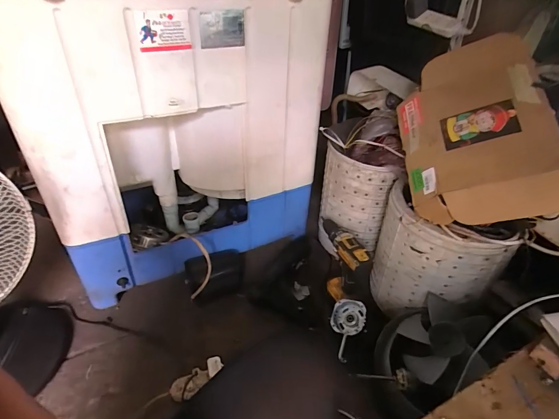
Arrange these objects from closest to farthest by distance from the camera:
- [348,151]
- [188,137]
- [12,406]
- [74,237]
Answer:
1. [12,406]
2. [74,237]
3. [188,137]
4. [348,151]

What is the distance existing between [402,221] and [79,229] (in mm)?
725

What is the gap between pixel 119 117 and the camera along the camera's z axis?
0.671 m

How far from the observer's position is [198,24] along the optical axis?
0.649 m

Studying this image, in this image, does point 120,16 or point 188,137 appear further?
point 188,137

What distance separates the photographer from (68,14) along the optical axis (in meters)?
0.540

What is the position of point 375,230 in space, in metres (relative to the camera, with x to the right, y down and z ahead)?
(0.277, 0.061, 0.960)

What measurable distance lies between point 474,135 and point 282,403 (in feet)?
2.255

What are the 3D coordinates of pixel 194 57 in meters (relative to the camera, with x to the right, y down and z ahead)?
(-0.174, -0.313, 0.675)

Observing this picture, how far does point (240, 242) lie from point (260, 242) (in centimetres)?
6.7

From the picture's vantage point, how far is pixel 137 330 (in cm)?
87.5

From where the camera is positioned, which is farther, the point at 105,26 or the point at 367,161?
the point at 367,161

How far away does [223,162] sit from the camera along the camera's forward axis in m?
0.889

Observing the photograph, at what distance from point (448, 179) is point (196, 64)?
0.556 metres

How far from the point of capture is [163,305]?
932 millimetres

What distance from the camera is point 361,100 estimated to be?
1000 millimetres

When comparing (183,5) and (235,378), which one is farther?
(235,378)

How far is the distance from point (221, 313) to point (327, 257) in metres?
0.376

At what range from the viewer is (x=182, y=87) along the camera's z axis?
2.292 ft

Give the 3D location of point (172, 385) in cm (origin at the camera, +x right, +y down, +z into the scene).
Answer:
(-23.6, 38.8, 74.8)

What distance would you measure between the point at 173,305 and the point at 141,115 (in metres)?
0.521

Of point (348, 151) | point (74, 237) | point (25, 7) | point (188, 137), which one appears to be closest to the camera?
point (25, 7)

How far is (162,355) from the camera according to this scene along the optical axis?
82.2cm
